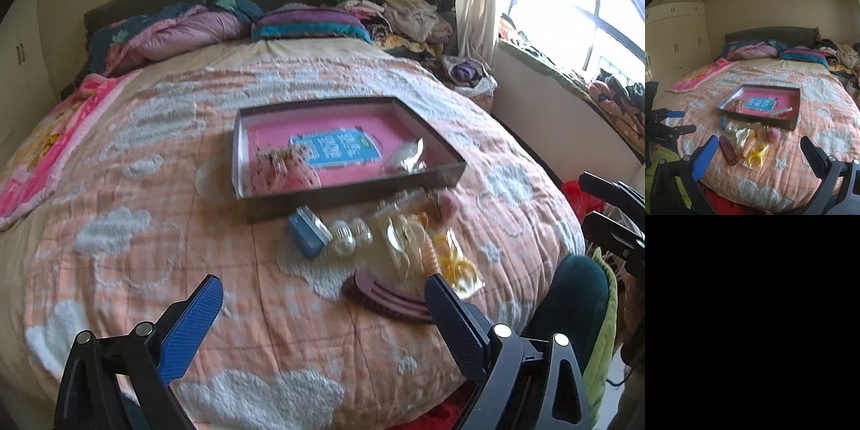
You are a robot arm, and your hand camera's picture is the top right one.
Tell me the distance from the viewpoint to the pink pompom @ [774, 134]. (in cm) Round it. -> 27 cm
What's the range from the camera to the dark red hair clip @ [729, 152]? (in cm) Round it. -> 26 cm
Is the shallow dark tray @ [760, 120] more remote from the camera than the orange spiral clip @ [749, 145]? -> yes
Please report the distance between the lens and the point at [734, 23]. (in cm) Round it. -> 189 cm
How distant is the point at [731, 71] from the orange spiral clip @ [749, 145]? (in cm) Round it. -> 82 cm
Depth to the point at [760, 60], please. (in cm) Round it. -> 126 cm
